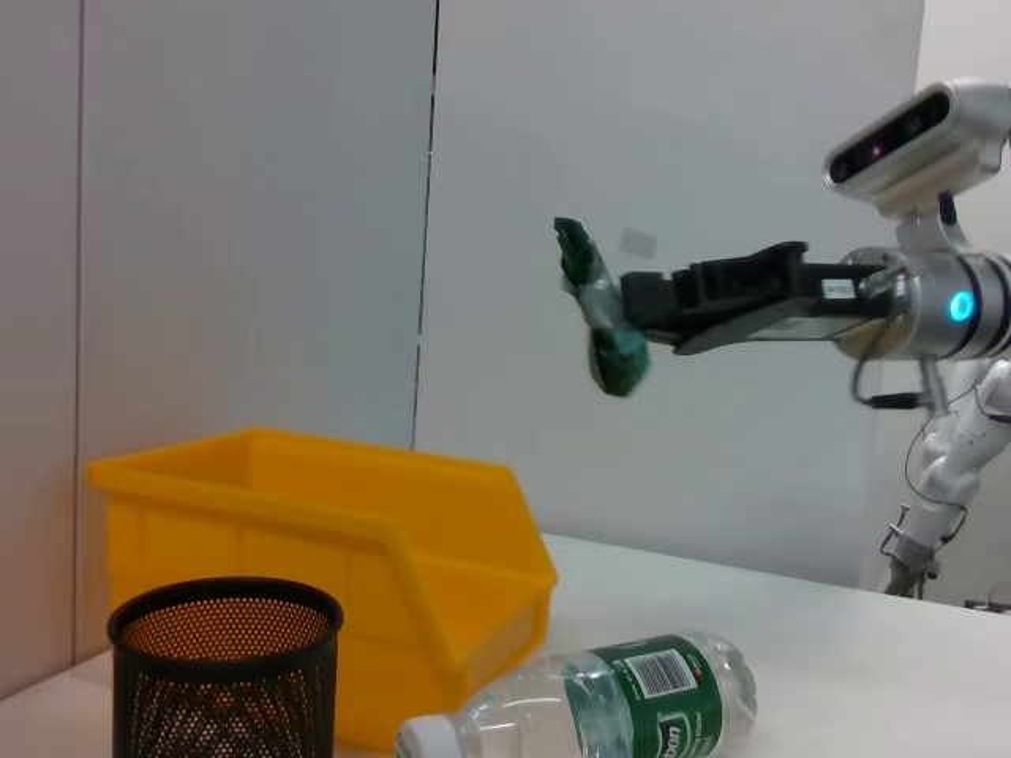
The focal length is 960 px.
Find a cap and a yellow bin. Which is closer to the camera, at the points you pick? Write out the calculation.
Cap: at (430, 735), depth ≈ 39.3 cm
Yellow bin: at (427, 545), depth ≈ 57.7 cm
Depths: 39.3 < 57.7
Answer: cap
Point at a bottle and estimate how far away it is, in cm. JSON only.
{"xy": [672, 695], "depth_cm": 43.4}
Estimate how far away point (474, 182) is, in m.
0.850
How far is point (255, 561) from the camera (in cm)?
46.7
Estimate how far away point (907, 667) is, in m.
0.616
